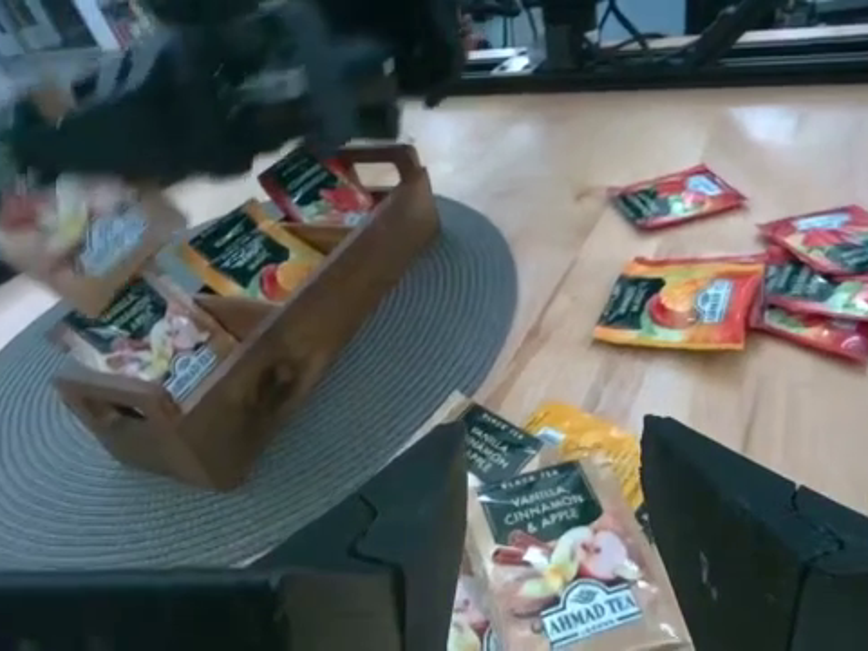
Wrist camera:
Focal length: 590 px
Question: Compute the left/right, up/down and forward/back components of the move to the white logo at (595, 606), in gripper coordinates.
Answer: right by 23 millimeters / down by 97 millimeters / forward by 55 millimeters

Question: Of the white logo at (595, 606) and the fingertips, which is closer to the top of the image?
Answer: the fingertips

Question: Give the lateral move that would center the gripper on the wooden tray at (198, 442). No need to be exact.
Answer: left by 142 millimeters

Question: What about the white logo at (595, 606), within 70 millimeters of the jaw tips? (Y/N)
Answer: N

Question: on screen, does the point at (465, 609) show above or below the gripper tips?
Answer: below

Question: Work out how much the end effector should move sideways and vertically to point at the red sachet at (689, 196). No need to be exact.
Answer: right by 122 millimeters / up by 6 millimeters

